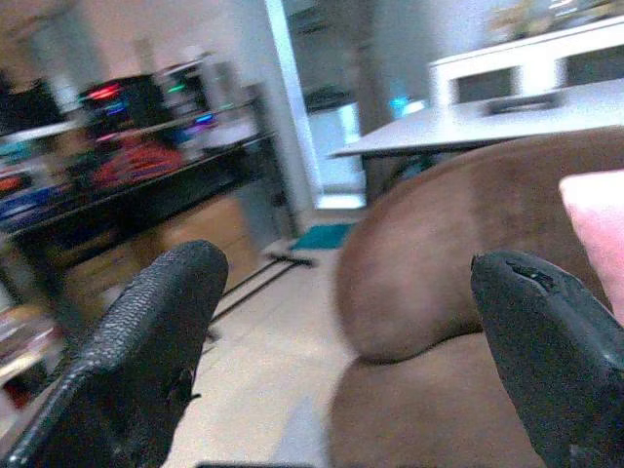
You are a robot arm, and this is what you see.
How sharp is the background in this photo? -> Blurry and out of focus.
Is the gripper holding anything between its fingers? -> No, the gripper's fingers are open with nothing held between them.
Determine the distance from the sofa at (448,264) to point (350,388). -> 31.1 centimeters
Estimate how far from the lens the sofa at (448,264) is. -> 79.5 centimeters
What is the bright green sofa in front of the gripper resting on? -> The sofa in view is brown, not bright green, and it stands on a light-coloured floor.
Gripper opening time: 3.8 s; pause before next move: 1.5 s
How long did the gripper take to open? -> The gripper took 3.8 s to open.
